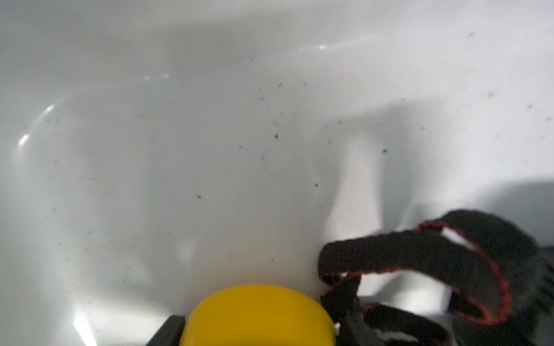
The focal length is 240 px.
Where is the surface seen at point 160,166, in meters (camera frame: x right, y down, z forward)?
(-0.038, -0.002, 0.075)

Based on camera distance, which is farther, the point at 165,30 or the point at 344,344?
the point at 344,344

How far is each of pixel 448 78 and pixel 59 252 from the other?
0.444ft

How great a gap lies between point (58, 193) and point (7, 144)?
0.018m

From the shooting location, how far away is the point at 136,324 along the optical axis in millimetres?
94

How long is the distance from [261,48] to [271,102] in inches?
0.54

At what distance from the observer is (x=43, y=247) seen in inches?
3.07

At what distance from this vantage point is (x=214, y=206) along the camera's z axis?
3.19 inches

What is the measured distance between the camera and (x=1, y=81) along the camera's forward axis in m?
0.062

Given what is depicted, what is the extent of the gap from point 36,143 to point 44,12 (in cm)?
3.4

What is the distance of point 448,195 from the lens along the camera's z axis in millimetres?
84

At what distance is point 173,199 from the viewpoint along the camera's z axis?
0.079m

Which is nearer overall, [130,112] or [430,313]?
[130,112]

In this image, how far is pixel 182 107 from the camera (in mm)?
69

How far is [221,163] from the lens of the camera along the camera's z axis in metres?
0.076

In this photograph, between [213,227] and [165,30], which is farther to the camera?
[213,227]

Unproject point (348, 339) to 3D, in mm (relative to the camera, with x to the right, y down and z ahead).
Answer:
(24, 52, 81)

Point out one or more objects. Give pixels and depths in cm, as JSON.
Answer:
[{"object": "yellow tape measure", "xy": [256, 331], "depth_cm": 6.6}]
